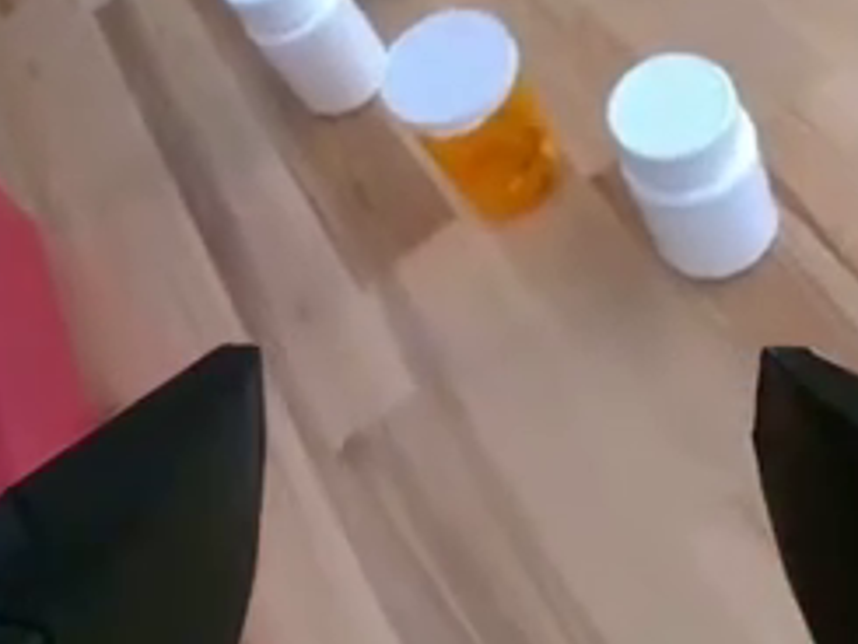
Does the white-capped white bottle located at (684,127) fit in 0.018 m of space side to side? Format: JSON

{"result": false}

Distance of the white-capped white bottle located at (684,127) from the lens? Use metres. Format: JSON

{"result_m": 0.308}

